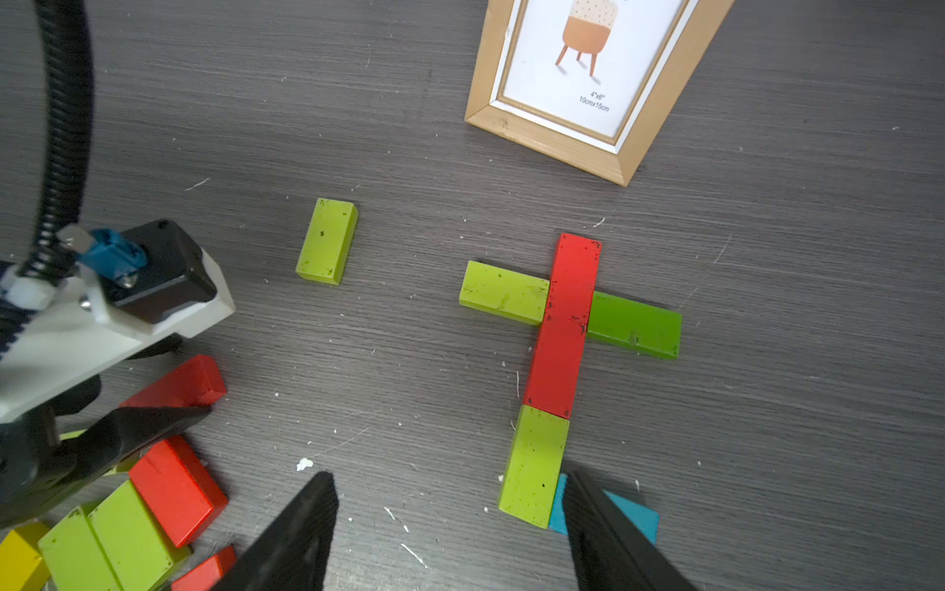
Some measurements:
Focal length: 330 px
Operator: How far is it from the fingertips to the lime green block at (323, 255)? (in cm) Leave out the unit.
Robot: 19.8
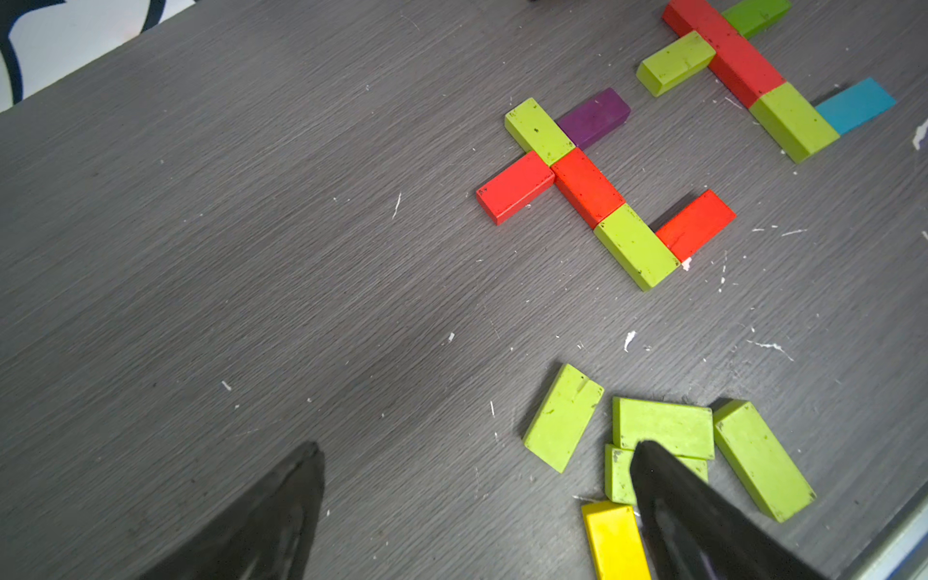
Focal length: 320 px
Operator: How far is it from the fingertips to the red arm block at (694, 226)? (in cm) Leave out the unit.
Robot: 24.1
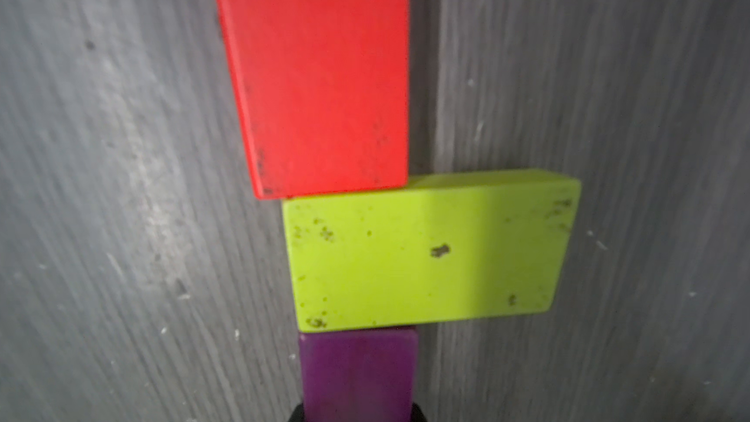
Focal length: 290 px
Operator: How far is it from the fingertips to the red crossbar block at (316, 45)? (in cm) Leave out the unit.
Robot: 9.5
